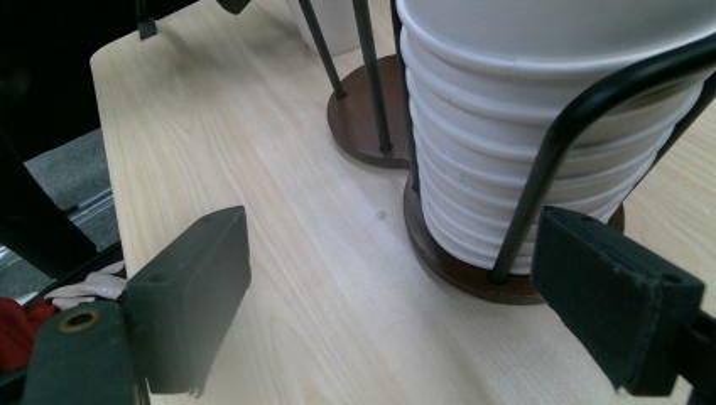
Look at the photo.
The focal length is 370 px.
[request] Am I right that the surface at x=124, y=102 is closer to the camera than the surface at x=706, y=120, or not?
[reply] no
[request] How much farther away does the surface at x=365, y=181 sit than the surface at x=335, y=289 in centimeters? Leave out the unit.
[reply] 3.7
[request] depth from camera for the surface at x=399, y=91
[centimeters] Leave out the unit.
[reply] 25.7
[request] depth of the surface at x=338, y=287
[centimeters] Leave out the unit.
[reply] 19.6
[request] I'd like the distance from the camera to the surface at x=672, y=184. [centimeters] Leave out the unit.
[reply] 19.3
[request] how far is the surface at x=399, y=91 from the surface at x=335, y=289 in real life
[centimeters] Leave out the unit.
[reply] 14.4
